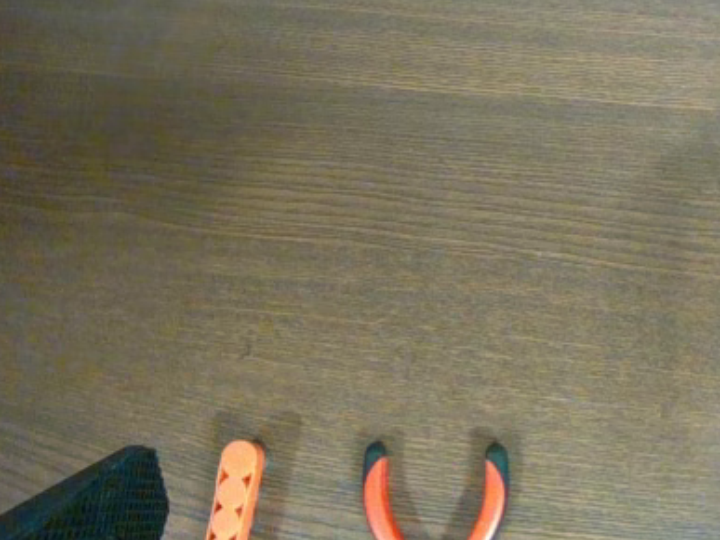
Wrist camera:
[request] Which is further off, the spot at <603, 358> or the spot at <125, 459>?
[reply] The spot at <603, 358>
[request] Which is further off, the spot at <482, 149> or the spot at <711, 501>?
[reply] The spot at <482, 149>
[request] Estimate the distance that separates the spot at <488, 289> and the spot at <603, 358>. Measure in cm.
[reply] About 7.2cm
[request] Camera-to-spot at <451, 105> range, in cm?
[reply] About 37.3cm
[request] Depth to the spot at <488, 289>, please. Measure in cm.
[reply] About 33.2cm
[request] Find the depth of the spot at <261, 349>. Measure in cm.
[reply] About 35.7cm
